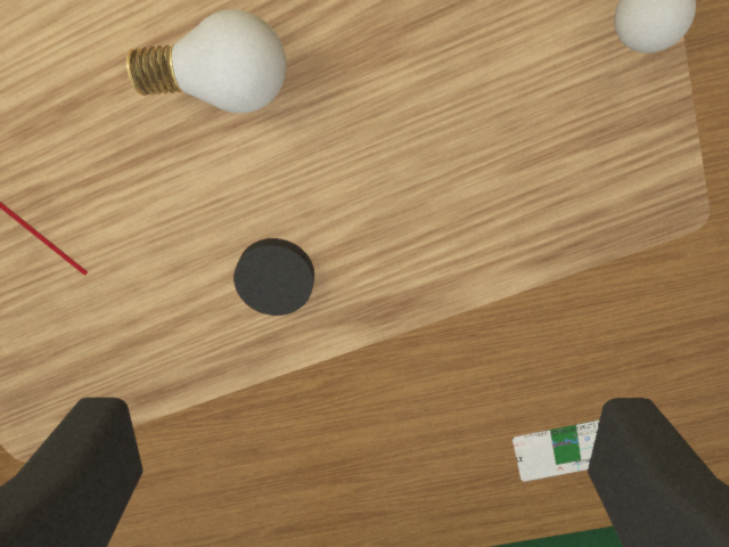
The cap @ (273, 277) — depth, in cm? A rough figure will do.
Looks like 39 centimetres.
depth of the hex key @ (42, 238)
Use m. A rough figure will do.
Maybe 0.39 metres.
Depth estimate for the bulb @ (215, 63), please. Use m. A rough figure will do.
I'd estimate 0.29 metres.
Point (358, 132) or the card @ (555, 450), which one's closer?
point (358, 132)
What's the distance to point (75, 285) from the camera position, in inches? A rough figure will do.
It's roughly 16 inches from the lens.
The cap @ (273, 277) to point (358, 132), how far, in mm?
Approximately 115 millimetres.
